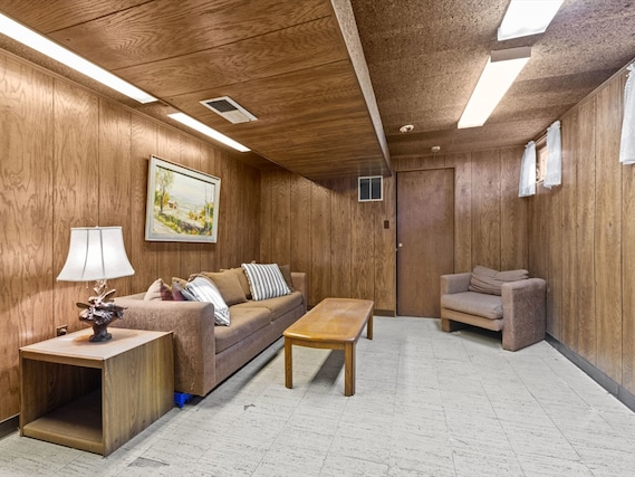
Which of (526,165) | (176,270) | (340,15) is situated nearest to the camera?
(340,15)

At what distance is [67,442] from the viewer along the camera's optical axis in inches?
67.4

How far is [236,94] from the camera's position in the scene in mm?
1997

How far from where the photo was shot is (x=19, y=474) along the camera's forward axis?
1498mm

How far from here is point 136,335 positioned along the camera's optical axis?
2022 mm

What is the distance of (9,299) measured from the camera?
1.83 meters

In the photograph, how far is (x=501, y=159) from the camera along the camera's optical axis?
4353 mm

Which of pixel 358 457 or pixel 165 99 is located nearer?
pixel 358 457

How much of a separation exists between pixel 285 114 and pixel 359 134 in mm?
742

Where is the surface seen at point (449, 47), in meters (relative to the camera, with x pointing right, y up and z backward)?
(0.82, 1.20, -1.98)

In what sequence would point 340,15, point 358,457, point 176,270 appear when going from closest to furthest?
point 340,15, point 358,457, point 176,270

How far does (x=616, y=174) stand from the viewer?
7.65ft

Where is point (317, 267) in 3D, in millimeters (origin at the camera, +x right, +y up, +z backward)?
(-7, -462, -4982)

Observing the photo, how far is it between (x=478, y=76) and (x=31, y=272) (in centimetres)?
336

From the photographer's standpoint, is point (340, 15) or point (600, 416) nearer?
point (340, 15)

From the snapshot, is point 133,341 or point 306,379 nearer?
point 133,341

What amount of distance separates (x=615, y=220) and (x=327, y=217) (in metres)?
3.30

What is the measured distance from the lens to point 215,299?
2.63 meters

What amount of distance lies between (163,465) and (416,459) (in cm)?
130

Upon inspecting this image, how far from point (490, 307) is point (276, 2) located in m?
3.35

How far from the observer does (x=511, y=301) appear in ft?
10.5

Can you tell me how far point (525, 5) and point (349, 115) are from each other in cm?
111

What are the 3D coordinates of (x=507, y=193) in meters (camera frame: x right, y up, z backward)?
(2.58, 0.61, -4.32)
